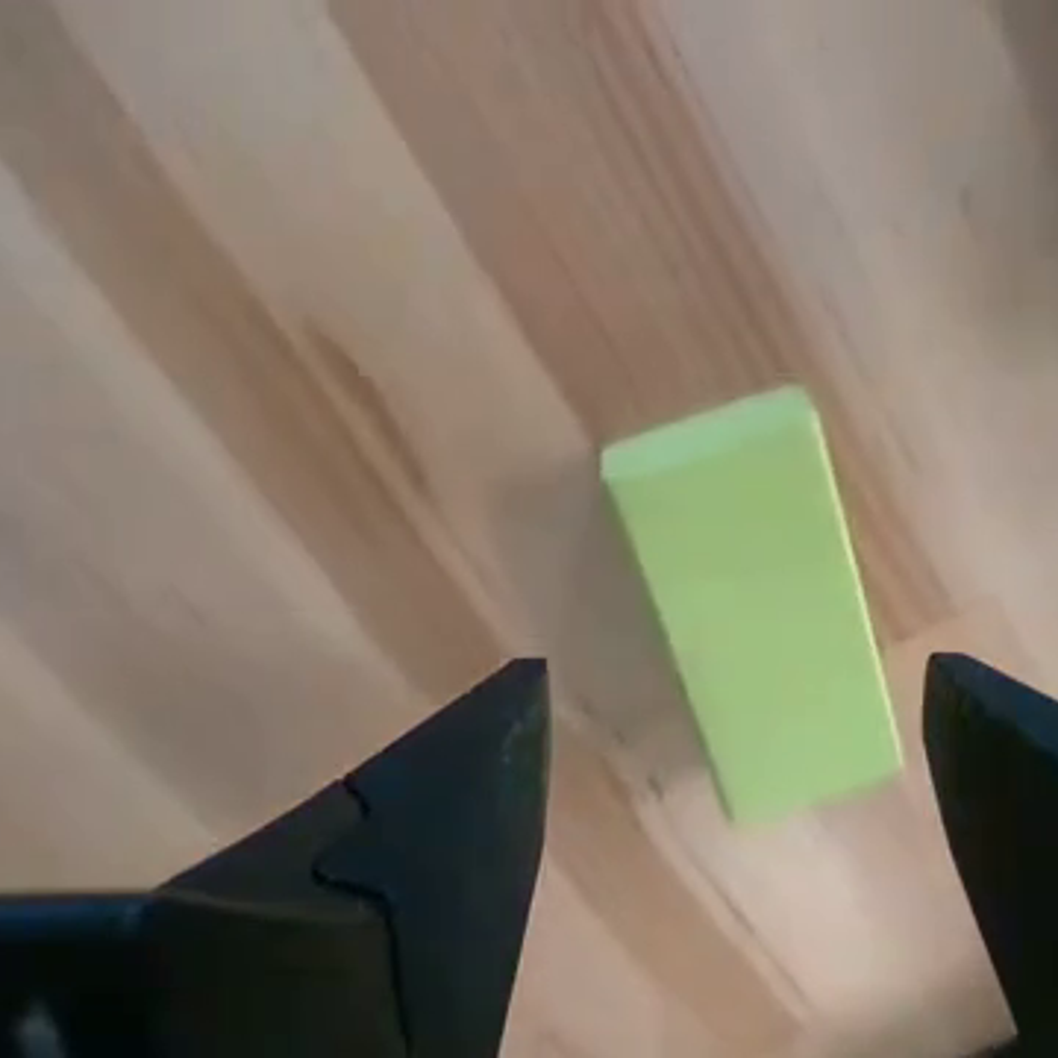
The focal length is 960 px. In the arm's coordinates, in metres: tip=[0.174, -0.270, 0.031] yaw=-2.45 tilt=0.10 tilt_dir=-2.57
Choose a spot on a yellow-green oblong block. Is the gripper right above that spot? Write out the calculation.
Yellow-green oblong block: at (750, 601)
Going straight down, the gripper lands at: (712, 592)
Gap right in the picture ≈ 0.005 m
Gap up in the picture ≈ -0.002 m
Picture right, in the arm's axes = (cos(yaw), sin(yaw)) = (cos(-2.45), sin(-2.45)) = (-0.770, -0.638)
Picture up, in the arm's axes = (-sin(yaw), cos(yaw)) = (0.638, -0.770)
Move = gap right · picture right + gap up · picture up = 0.005 · (-0.770, -0.638) + (-0.002) · (0.638, -0.770) = (-0.005, -0.002) m
Goal = tip + move = (0.174, -0.270) + (-0.005, -0.002) = (0.169, -0.272) m
Distance to move = √((-0.005)² + (-0.002)²) = 0.005 m
Lined up (within 0.02 m)? 0.005 < 0.02, so yes
